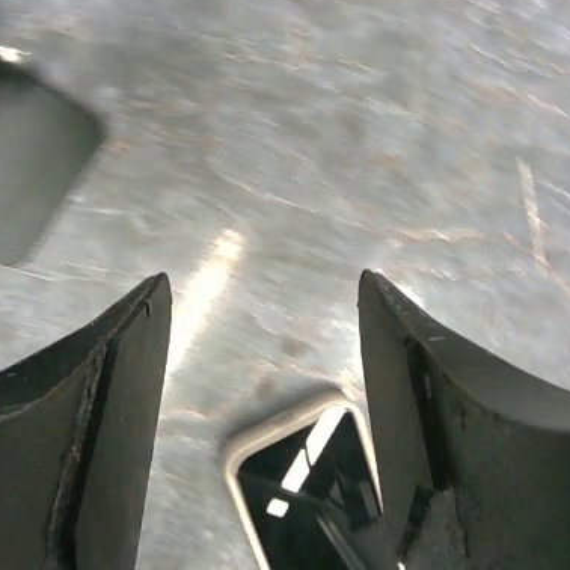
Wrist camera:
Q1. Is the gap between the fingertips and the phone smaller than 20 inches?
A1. Yes.

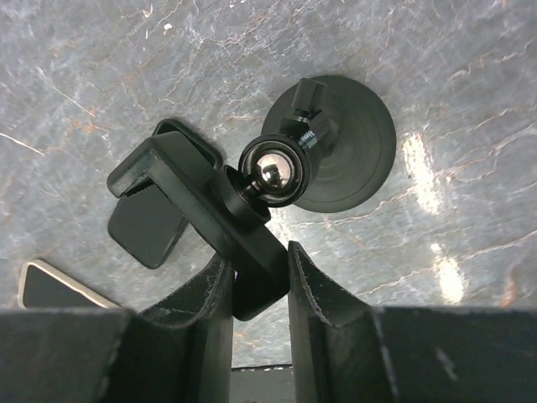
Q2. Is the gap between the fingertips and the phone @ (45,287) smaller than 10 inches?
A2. No.

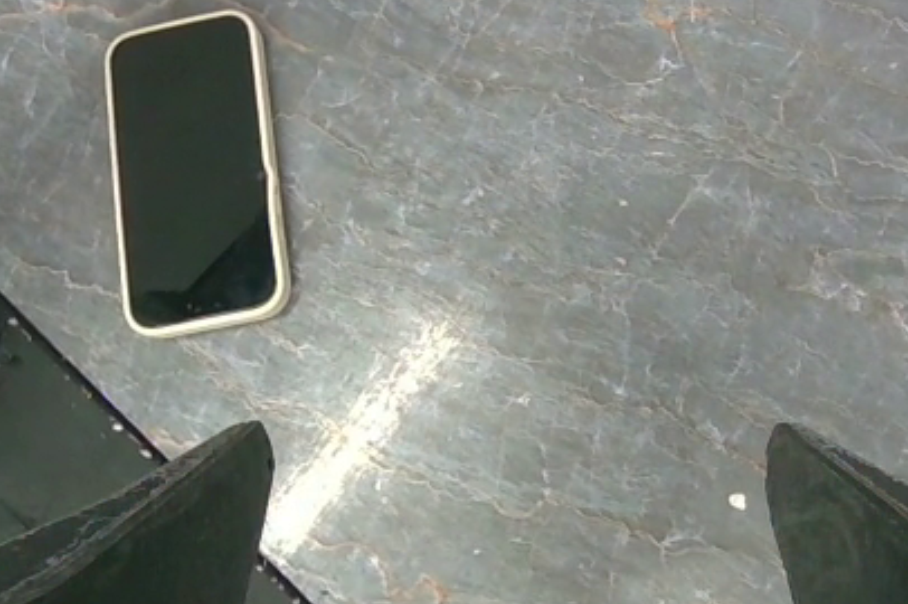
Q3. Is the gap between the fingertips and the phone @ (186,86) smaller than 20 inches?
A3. Yes.

